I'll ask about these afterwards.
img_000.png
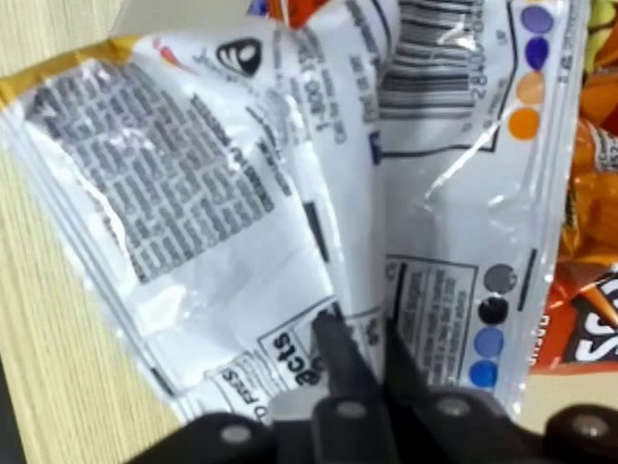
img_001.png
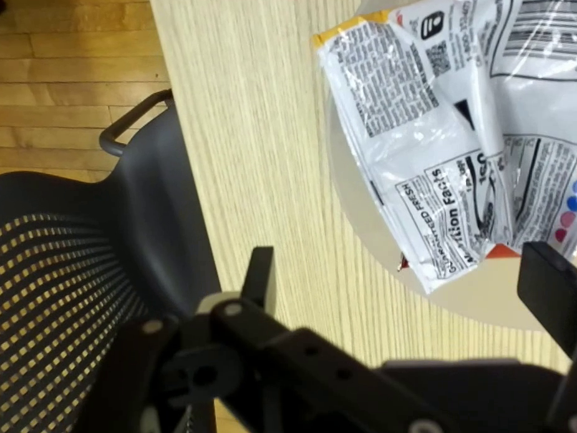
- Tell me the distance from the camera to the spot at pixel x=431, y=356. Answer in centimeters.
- Approximately 35.5 cm
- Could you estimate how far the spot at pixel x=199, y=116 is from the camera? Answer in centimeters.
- Approximately 32.0 cm
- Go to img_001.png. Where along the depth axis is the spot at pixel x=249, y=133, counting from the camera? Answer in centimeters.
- Approximately 31.5 cm
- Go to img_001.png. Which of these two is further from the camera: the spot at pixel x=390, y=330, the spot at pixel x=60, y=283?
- The spot at pixel x=60, y=283
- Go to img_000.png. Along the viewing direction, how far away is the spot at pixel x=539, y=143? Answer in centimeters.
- Approximately 15.4 cm
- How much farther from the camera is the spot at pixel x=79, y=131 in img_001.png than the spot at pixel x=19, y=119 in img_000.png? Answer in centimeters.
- 108.5 cm
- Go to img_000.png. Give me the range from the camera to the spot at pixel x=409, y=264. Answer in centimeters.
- Approximately 15.8 cm
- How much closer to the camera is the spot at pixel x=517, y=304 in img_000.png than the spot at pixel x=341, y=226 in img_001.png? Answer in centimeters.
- 16.9 cm
